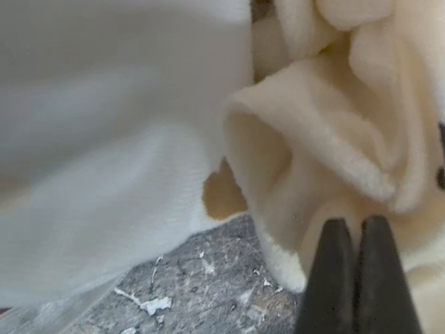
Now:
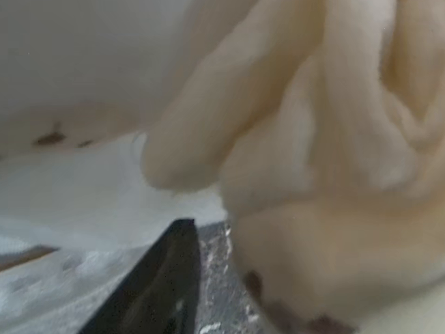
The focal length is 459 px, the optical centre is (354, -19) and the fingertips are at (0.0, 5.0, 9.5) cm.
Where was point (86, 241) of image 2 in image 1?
[21, 297]
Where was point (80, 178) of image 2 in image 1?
out of view
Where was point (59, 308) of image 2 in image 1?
out of view
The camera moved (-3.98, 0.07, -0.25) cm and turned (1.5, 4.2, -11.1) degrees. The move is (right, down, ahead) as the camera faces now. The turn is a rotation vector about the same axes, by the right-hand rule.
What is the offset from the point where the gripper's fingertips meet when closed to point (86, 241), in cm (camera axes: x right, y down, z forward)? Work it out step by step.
Same point in image 1: (21, 297)
Lens distortion: small
Without the rotation = (21, 297) rotated by (-1.5, -4.2, 11.1) degrees = (-102, 256)
Parallax in x = -102 - 86 = -188 px
Pixels from centre = -102 - 354 = -456 px
Depth = (focal length * move right - pixels from centre * move ahead) / parallax = (459 * (-3.98) - (-456) * (-0.25)) / (-188) = (-1826.82 - 114) / (-188) = -1940.82 / (-188) = 10.3 cm
Right of the camera ~ -6.0 cm
Down from the camera ~ 5.5 cm
From the fingertips = (right, down, depth) - fingertips = (-6.0, 5.5, 10.3) - (0.0, 5.0, 9.5) = (-6.0, 0.5, 0.8) cm
Between the fingers? no
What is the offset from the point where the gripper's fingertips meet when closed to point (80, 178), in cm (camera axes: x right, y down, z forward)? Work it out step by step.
Same point in image 1: out of view, so can't triangulate
Depth ~ 10.1 cm
Right of the camera ~ -6.0 cm
Down from the camera ~ 4.1 cm
From the fingertips = (right, down, depth) - fingertips = (-6.0, 4.1, 10.1) - (0.0, 5.0, 9.5) = (-6.0, -0.9, 0.6) cm
Between the fingers? no
